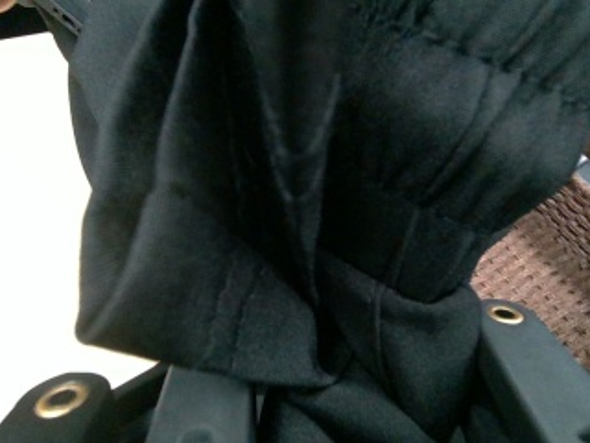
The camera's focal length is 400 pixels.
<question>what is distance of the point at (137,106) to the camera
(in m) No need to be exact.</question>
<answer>0.05 m.</answer>
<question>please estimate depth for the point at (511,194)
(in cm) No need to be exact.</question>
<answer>6 cm.</answer>
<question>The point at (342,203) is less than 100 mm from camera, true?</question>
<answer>Yes.</answer>
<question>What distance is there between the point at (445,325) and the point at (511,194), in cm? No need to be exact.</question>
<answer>2 cm.</answer>
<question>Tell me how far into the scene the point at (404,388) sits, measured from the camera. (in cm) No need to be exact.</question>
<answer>7 cm.</answer>
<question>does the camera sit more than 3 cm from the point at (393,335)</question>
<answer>Yes.</answer>
